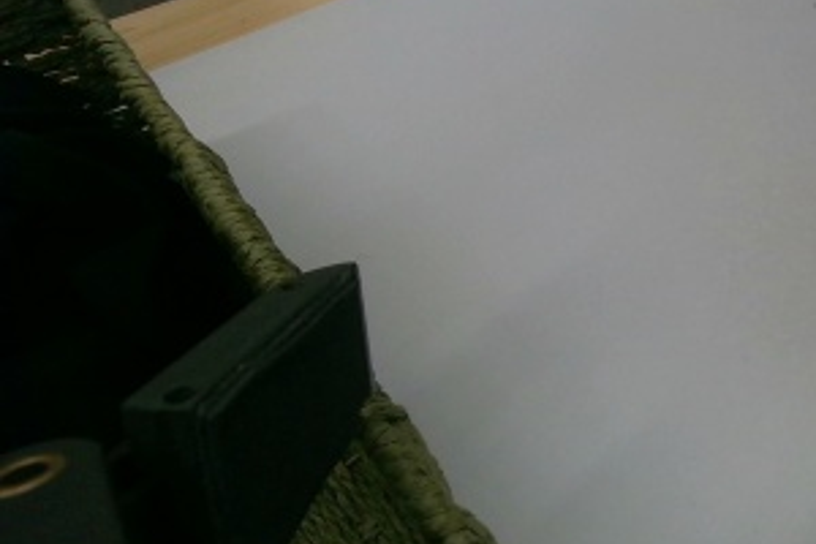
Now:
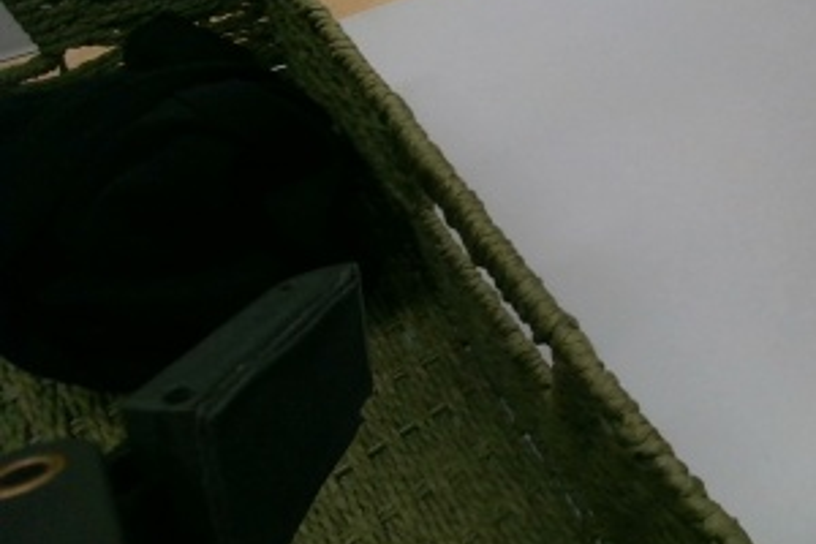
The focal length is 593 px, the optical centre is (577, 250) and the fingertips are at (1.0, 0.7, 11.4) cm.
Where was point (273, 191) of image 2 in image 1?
[80, 261]
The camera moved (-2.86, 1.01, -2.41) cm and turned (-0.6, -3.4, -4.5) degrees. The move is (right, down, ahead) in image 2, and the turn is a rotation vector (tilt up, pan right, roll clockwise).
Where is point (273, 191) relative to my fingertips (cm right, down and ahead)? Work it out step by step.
Same point in image 1: (80, 261)
Lens distortion: small
With the camera's turn undone = (80, 261) rotated by (0.6, 3.4, 4.5) degrees = (138, 219)
Disparity in x = 138 - 273 = -135 px
Pixels from centre = 138 - 577 = -439 px
Depth = (focal length * move right - pixels from centre * move ahead) / disparity = (593 * (-2.86) - (-439) * (-2.41)) / (-135) = (-1695.98 - 1057.99) / (-135) = -2753.97 / (-135) = 20.4 cm
Right of the camera = (x - centre x) * depth / focal length = (273 - 577) * 20.4 / 593 = -10.5 cm
Down from the camera = (y - centre y) * depth / focal length = (191 - 250) * 20.4 / 593 = -2.0 cm
Offset = (right, down, depth) - fingertips = (-10.5, -2.0, 20.4) - (1.0, 0.7, 11.4) = (-11.5, -2.7, 9.0) cm
Would the fingertips close on that exact spot? no
